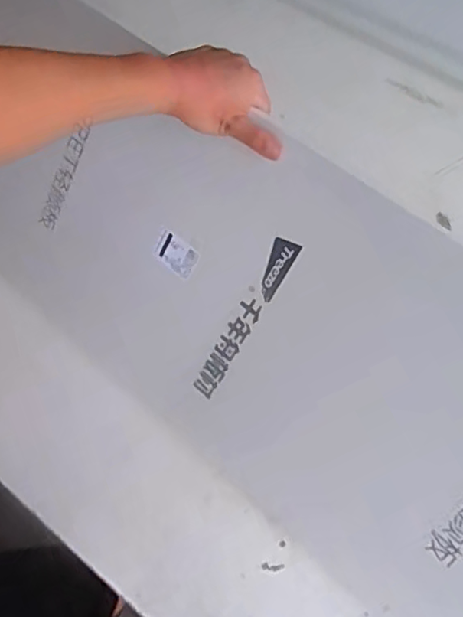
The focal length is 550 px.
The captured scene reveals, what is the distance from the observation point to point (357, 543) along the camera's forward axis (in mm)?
667

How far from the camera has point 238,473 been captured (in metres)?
0.67

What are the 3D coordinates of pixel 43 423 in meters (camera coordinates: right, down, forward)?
(-0.225, 0.132, 0.696)

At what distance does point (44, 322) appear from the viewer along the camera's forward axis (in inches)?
27.30

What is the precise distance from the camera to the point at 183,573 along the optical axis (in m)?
0.66

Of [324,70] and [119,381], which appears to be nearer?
[119,381]

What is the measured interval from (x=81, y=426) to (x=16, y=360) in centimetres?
11.4

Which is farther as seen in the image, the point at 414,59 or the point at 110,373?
the point at 414,59

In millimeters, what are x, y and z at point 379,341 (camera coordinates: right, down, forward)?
(175, 36, 671)

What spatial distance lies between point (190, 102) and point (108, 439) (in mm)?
413

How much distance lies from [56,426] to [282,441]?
269mm

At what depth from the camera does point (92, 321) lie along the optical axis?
2.236 ft

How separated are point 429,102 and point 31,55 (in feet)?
2.11

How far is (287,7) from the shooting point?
857 mm

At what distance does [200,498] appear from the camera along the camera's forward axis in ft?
2.21

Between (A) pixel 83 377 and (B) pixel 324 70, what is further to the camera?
(B) pixel 324 70

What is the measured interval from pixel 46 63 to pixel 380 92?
1.965 ft

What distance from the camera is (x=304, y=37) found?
0.85 metres

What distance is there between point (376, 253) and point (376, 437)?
21.2 cm

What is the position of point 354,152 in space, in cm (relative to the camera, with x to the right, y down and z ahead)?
(18.7, -23.7, 80.9)

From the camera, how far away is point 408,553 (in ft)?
2.17
